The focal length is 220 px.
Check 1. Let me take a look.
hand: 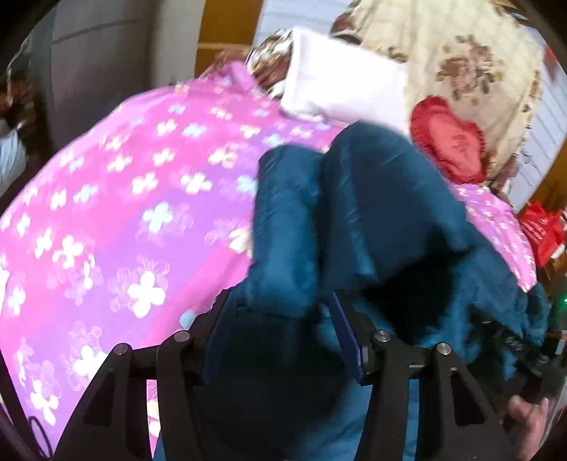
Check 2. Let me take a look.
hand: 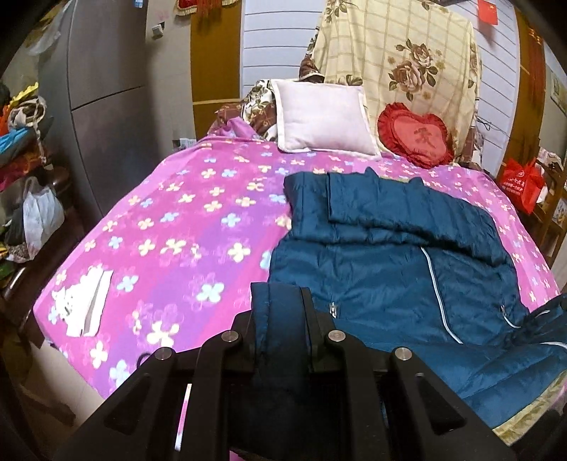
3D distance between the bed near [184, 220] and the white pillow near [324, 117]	63 cm.
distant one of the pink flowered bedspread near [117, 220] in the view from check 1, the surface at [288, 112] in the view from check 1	The surface at [288, 112] in the view from check 1.
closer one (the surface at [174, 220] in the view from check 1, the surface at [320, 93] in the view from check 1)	The surface at [174, 220] in the view from check 1.
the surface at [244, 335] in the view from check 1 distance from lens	14 cm.
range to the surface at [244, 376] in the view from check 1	12 cm.
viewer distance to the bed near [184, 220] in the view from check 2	41 cm.
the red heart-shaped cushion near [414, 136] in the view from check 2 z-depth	84 cm.
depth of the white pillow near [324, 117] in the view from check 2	72 cm.
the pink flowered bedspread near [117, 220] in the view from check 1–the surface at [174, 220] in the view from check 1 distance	7 cm.
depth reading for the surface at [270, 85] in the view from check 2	78 cm.
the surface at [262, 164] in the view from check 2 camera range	62 cm.
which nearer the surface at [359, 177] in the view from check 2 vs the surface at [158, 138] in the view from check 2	The surface at [359, 177] in the view from check 2.
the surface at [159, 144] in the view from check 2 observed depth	138 cm.
